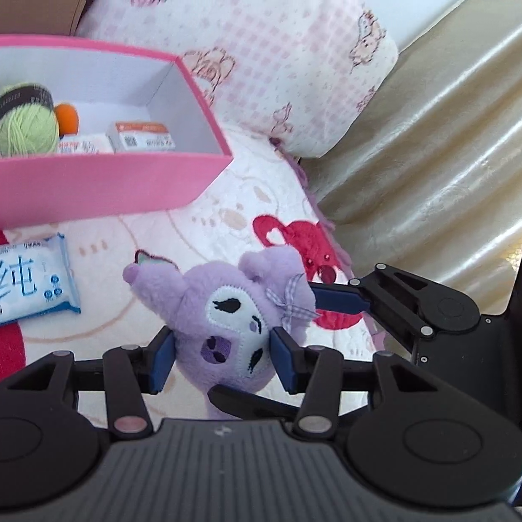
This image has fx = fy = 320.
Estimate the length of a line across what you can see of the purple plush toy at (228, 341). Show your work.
True size ~ 6.5 cm
Edges: (213, 261), (237, 389)
Size in the image = sqrt((237 - 213)**2 + (389 - 261)**2) = 130 px
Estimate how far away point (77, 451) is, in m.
0.05
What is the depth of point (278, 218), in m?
0.52
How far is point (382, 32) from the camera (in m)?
0.46
